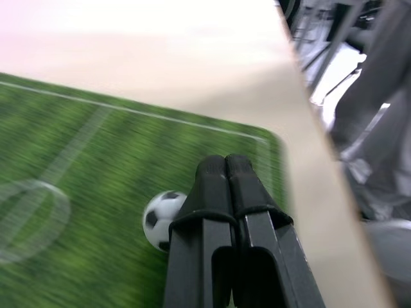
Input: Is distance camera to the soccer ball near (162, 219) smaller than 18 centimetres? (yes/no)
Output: yes
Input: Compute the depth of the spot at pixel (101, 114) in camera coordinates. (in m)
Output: 0.170 metres
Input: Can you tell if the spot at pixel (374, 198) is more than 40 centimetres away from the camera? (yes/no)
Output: yes
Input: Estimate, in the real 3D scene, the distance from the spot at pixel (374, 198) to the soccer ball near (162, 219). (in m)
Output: 1.010 metres
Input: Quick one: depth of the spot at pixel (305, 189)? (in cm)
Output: 14.0 centimetres
